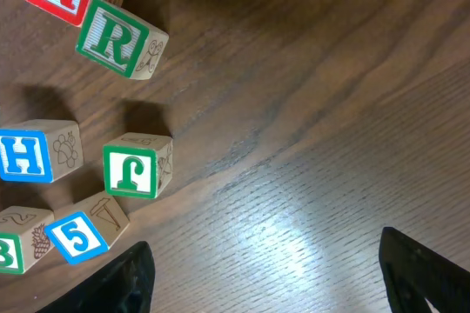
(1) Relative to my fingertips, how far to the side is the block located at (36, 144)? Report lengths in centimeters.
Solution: left 12.1
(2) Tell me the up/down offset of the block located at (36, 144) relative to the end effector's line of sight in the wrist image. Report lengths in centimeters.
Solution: up 1.3
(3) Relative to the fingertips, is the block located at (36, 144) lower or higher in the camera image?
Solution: higher
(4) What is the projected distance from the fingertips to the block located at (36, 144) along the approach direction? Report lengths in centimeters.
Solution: 6.8
